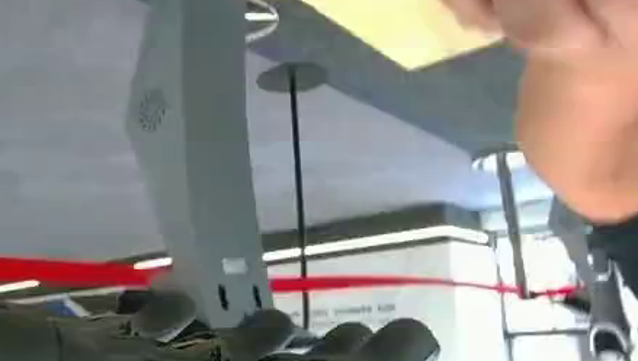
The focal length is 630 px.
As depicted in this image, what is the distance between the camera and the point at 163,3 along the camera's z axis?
1.407 metres

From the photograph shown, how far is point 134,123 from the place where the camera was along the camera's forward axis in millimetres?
1404

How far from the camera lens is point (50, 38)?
6.802 ft

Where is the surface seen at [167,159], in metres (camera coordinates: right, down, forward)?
(-0.325, -0.045, 1.315)

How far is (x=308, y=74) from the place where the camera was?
264.9 cm

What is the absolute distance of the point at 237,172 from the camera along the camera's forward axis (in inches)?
54.49

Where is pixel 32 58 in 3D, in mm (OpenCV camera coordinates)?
(-1047, -444, 2194)

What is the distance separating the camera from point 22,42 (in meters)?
2.080

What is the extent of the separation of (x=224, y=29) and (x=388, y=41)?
0.942m

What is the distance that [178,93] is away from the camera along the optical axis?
1326mm

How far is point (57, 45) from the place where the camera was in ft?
7.016

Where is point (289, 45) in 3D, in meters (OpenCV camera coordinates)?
(-0.117, -0.502, 2.369)

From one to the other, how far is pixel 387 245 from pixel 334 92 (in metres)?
2.870

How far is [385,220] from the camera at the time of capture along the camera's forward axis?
18.265 feet

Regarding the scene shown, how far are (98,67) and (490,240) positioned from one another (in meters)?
4.155

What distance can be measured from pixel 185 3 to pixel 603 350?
1438 millimetres

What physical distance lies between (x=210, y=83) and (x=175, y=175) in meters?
0.230
